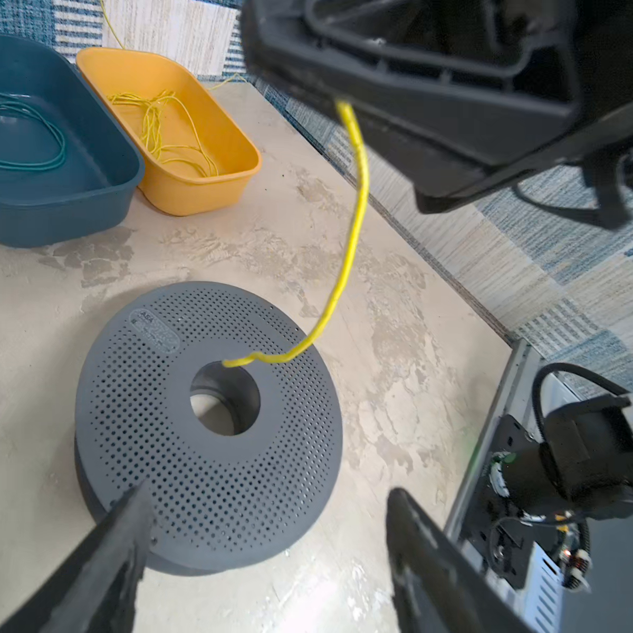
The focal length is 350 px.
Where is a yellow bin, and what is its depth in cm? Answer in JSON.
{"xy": [117, 71], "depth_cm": 49.1}
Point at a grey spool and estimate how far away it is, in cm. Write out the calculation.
Pixel: (241, 491)
Opposite edges: (76, 428), (341, 428)
Span in the image = 341 - 76 = 265 px
Physical span ~ 19.2 cm
Depth = focal length * physical span / span in the image = 350 * 19.2 / 265 = 25.4 cm
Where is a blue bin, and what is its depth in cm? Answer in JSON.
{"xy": [26, 207], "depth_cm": 28.7}
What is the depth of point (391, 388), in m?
0.434
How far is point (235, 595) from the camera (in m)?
0.256
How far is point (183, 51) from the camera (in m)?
0.645
